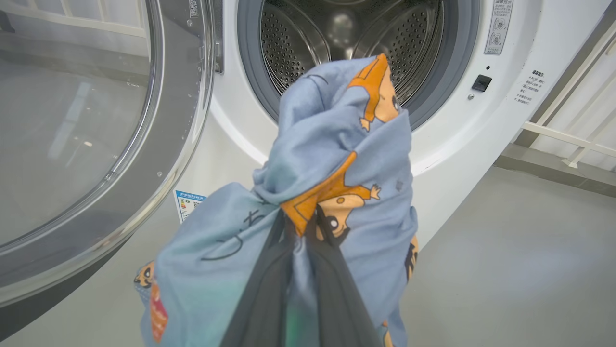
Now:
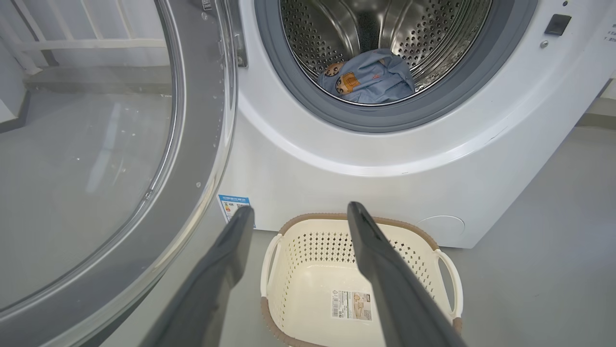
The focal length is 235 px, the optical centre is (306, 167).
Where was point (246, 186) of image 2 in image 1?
[205, 184]
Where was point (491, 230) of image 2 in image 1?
[425, 251]
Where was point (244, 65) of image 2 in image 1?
[220, 71]
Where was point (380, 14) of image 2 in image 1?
[350, 48]
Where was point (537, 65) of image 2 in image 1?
[465, 112]
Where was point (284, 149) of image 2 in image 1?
[247, 153]
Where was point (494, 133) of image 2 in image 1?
[429, 163]
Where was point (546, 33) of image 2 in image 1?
[473, 88]
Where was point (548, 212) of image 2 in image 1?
[475, 240]
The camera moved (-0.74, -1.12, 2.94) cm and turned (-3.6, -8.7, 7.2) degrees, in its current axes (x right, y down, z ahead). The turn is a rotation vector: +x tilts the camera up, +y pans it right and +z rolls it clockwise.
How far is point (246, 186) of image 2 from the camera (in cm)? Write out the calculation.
Same point in image 1: (205, 184)
Lens distortion: small
Without the rotation = (205, 184) rotated by (3.6, 8.7, -7.2) degrees = (247, 178)
Shift in y = 178 - 186 = -8 px, too small to triangulate
Depth ~ 45.6 cm
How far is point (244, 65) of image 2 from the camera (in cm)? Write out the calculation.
Same point in image 1: (220, 71)
Lens distortion: small
Without the rotation = (220, 71) rotated by (3.6, 8.7, -7.2) degrees = (245, 68)
Shift in y = 68 - 65 = 3 px, too small to triangulate
Depth ~ 31.0 cm
